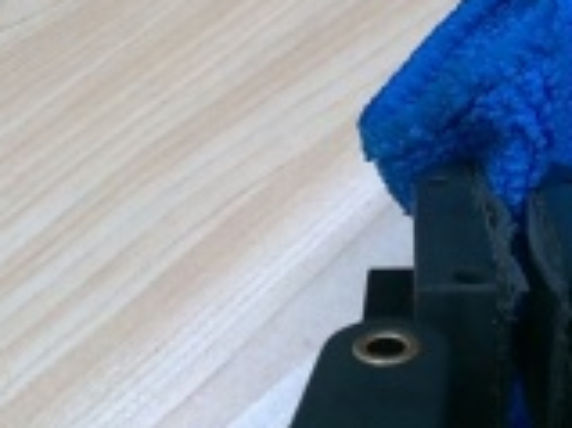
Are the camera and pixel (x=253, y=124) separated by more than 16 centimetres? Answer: Yes
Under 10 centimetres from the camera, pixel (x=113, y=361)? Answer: No
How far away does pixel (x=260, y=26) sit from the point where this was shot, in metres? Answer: Approximately 0.258 metres
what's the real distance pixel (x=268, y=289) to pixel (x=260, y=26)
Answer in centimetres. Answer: Approximately 9.5 centimetres
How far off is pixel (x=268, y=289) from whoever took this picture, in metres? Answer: Approximately 0.205 metres
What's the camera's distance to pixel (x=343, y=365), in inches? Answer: Approximately 2.7 inches
